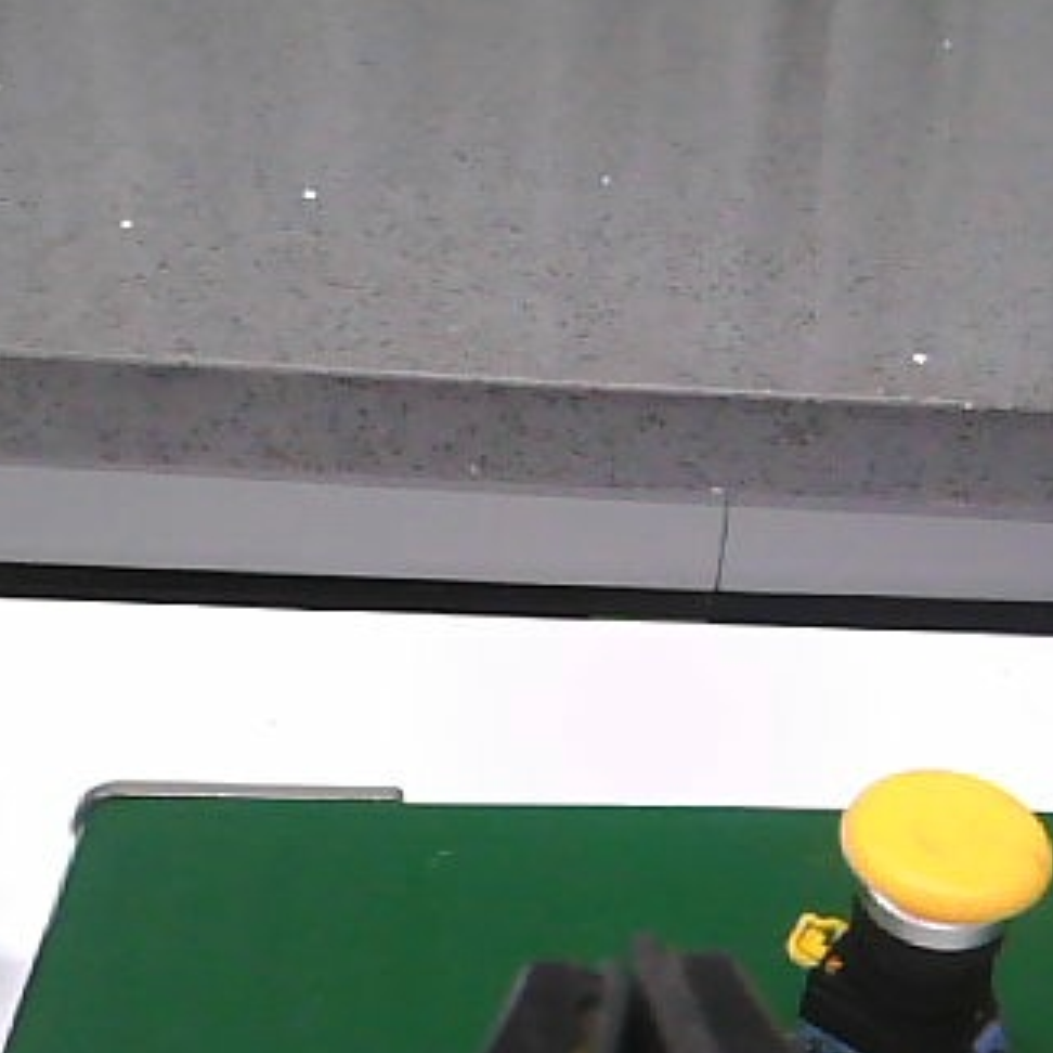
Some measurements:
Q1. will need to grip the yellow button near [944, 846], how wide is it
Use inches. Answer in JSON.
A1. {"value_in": 1.5}

